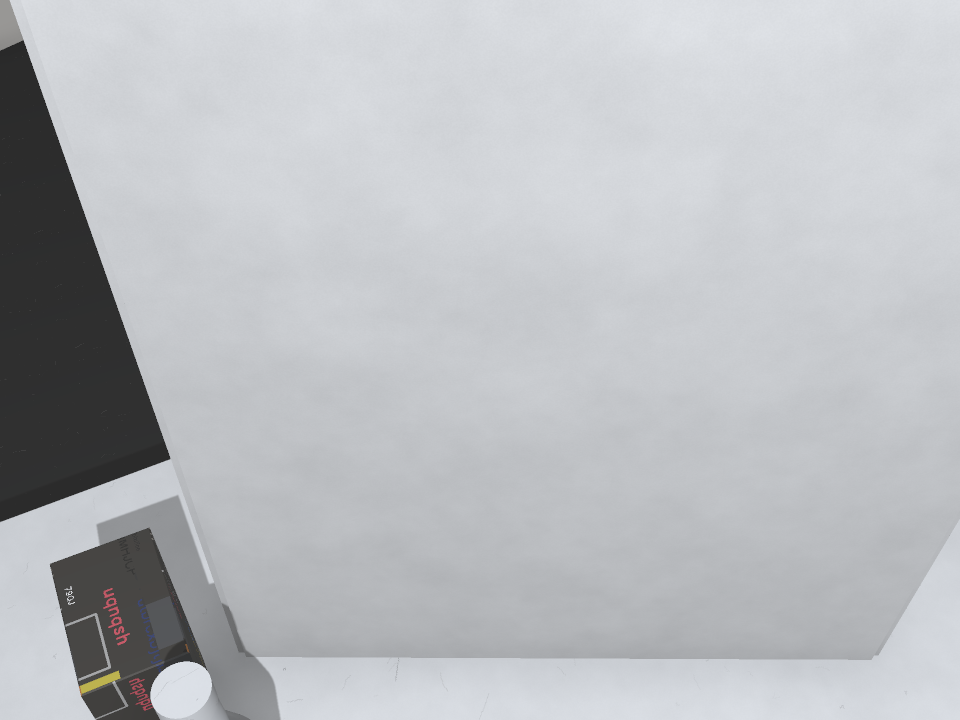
From the camera's point of view, which is nearer: pixel column 733, row 551 or pixel column 680, row 127?
pixel column 680, row 127
need distance the box seen at column 122, row 624 to pixel column 426, row 197
Round it.
~13 inches
The box seen at column 122, row 624: how much farther than pixel column 426, row 197? Round it.
~6 inches
More than 50 inches between the camera and pixel column 121, row 344?
yes
does the camera sit more than 30 inches from pixel column 80, row 222
yes
which of pixel column 555, row 301 and pixel column 933, row 574 does the camera see from farther away
pixel column 933, row 574
What's the straight distance from pixel column 680, row 127 over to pixel column 733, row 551? Round it.
~13 inches
